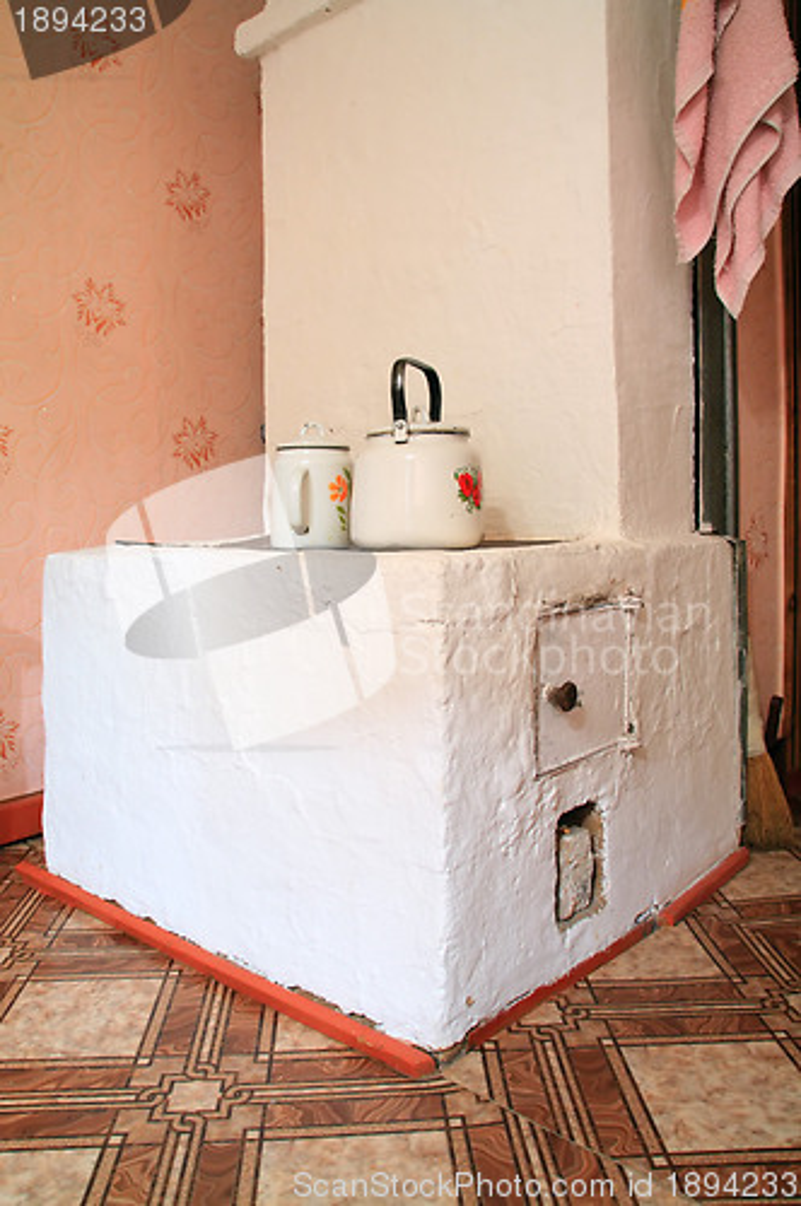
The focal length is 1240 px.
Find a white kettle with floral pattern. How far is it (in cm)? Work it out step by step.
Location: (416, 478)
Edge pixels: (416, 546), (418, 360)
Span in pixels = sqrt((418 - 416)**2 + (546 - 360)**2) = 186 px
Physical span ~ 26.6 cm
Depth = focal length * physical span / span in pixels = 1240 * 26.6 / 186 = 177.3 cm
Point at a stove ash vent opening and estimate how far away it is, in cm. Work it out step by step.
Location: (580, 864)
Edge pixels: (575, 922), (582, 804)
Span in pixels = sqrt((582 - 575)**2 + (922 - 804)**2) = 118 px
Physical span ~ 17.8 cm
Depth = focal length * physical span / span in pixels = 1240 * 17.8 / 118 = 187.1 cm
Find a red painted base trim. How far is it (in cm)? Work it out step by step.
Location: (240, 975)
Edge pixels: (18, 869), (428, 1072)
Span in pixels = sqrt((428 - 18)**2 + (1072 - 869)**2) = 458 px
Physical span ~ 64.2 cm
Depth = focal length * physical span / span in pixels = 1240 * 64.2 / 458 = 173.8 cm
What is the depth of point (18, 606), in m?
2.480
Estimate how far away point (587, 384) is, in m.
1.968
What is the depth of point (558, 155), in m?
1.973
